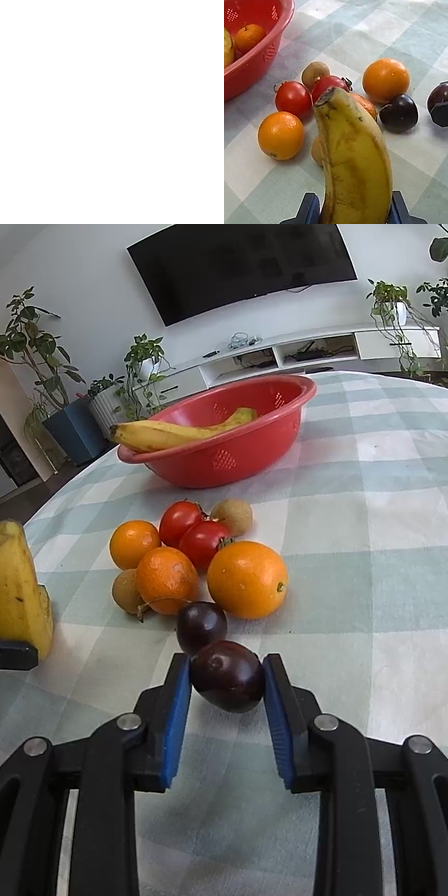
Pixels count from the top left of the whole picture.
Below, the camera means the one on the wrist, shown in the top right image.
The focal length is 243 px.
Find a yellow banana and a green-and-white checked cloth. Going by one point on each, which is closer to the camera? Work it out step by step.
Yellow banana: at (352, 184), depth ≈ 9.8 cm
Green-and-white checked cloth: at (438, 23), depth ≈ 26.8 cm
Compare the depths: 9.8 < 26.8
Answer: yellow banana
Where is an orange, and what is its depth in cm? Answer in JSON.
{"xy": [249, 37], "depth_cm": 24.8}
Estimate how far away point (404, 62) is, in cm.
23.7
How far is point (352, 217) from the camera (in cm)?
10.3
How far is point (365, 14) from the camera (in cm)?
28.7
